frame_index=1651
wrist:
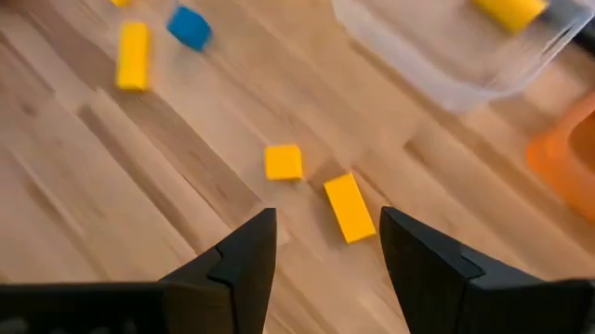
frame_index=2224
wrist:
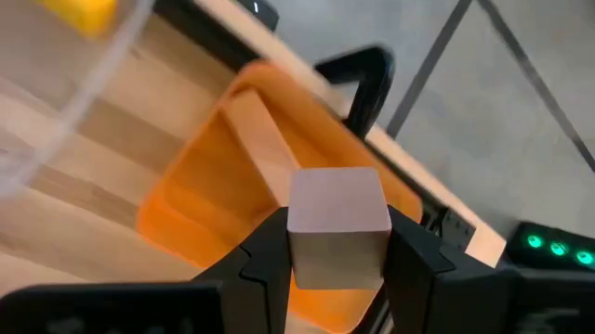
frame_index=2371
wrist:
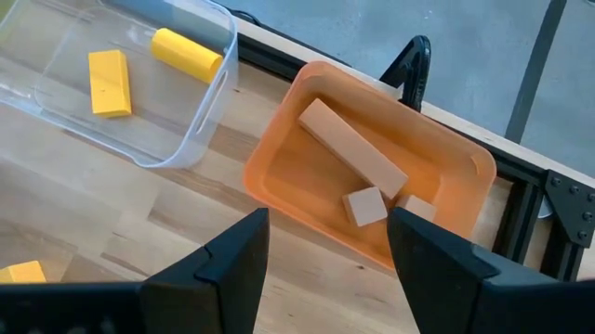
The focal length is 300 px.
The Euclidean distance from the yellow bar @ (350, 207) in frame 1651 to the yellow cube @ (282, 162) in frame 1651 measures 0.077 meters.
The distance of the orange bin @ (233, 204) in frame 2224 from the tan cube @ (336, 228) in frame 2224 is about 0.177 meters.
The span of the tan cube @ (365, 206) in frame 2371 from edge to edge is 0.032 meters.
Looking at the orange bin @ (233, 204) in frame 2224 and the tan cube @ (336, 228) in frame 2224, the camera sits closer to the tan cube.
